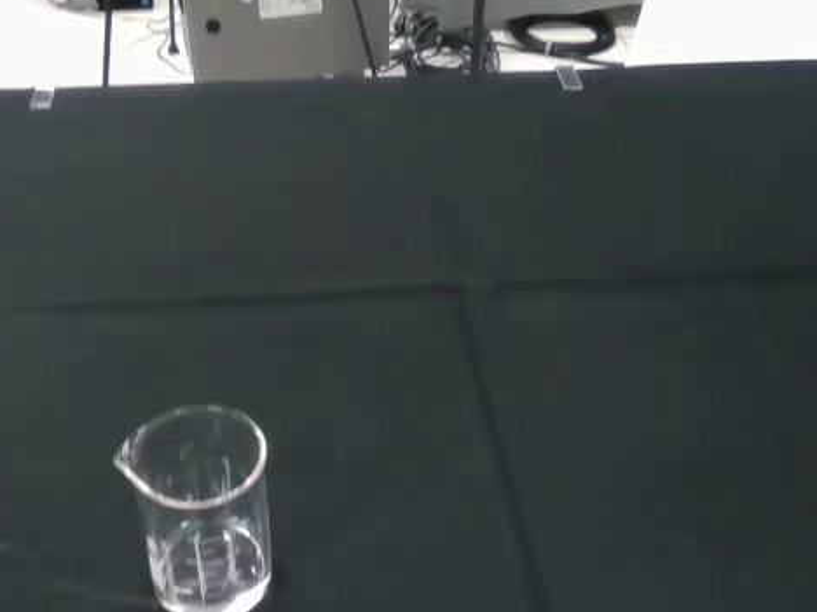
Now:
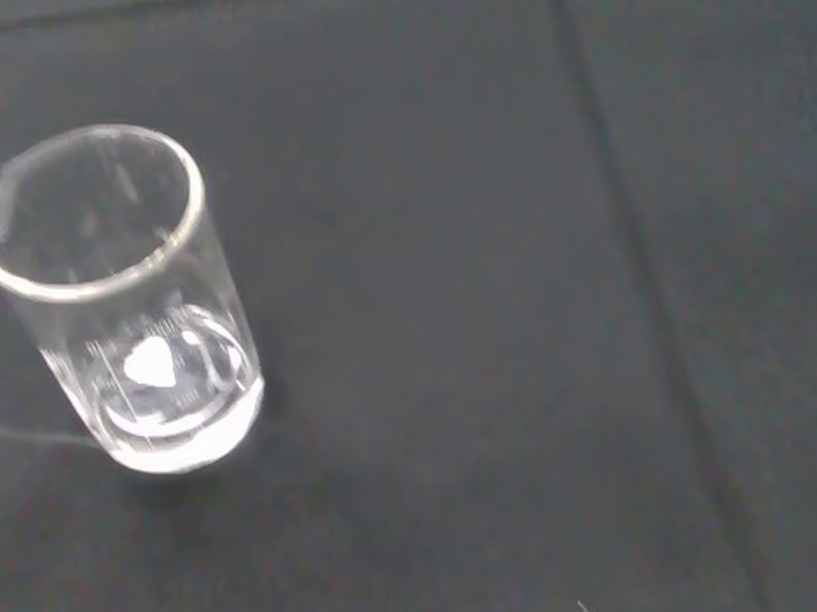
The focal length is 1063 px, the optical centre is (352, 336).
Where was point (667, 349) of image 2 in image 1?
[527, 566]
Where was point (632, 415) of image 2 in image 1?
[505, 606]
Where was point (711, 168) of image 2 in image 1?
[558, 451]
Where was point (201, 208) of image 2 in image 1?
[258, 457]
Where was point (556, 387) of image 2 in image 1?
[458, 585]
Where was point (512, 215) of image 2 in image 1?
[433, 470]
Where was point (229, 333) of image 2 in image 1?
[259, 535]
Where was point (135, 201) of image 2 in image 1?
[209, 447]
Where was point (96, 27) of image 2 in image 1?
[146, 310]
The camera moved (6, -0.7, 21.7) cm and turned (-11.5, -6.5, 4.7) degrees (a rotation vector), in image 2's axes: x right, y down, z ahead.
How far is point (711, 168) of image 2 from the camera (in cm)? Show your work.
Match in image 1: (558, 451)
Lens distortion: small
Corrected for the turn = (558, 451) rotated by (11.5, 6.5, -4.7) degrees = (687, 214)
Shift in y = 214 − 168 = 46 px
Pixels from centre = 214 − 336 = -122 px
Depth = (focal length × move down − pixels from centre × move ahead) ÷ shift = (1063 × (-0.7) − (-122) × 21.7) ÷ 46 = (-744.1 − (-2647.4)) ÷ 46 = 1903.3 ÷ 46 = 41.4 cm
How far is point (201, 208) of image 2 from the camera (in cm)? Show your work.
Match in image 1: (258, 457)
Lens distortion: small
Corrected for the turn = (258, 457) rotated by (11.5, 6.5, -4.7) degrees = (381, 245)
Shift in x = 381 − 201 = 180 px
Pixels from centre = 381 − 352 = 29 px
Depth = (focal length × move right − pixels from centre × move ahead) ÷ shift = (1063 × 6 − 29 × 21.7) ÷ 180 = (6378 − 629.3) ÷ 180 = 5748.7 ÷ 180 = 31.9 cm
